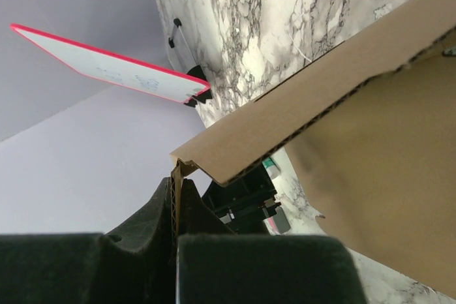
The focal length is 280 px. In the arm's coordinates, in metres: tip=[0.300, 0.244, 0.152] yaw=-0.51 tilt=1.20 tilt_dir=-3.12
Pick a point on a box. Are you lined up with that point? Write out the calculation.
Box: pixel (363, 115)
Going straight down, the gripper lands at: (401, 84)
Error right in the image ≈ 0.005 m (measured parallel to the ground, though from here the point appears left of the landing spot)
Error up in the image ≈ -0.040 m
Image right, in the arm's axes = (cos(yaw), sin(yaw)) = (cos(-0.51), sin(-0.51)) = (0.873, -0.488)
Image up, in the arm's axes = (-sin(yaw), cos(yaw)) = (0.488, 0.873)
Move = error right · image right + error up · image up = 0.005 · (0.873, -0.488) + (-0.040) · (0.488, 0.873) = (-0.015, -0.037) m
Goal = tip + move = (0.300, 0.244) + (-0.015, -0.037) = (0.285, 0.207) m
Distance to move = √((-0.015)² + (-0.037)²) = 0.040 m
Lined up (within 0.02 m)? 0.040 ≥ 0.02, so no
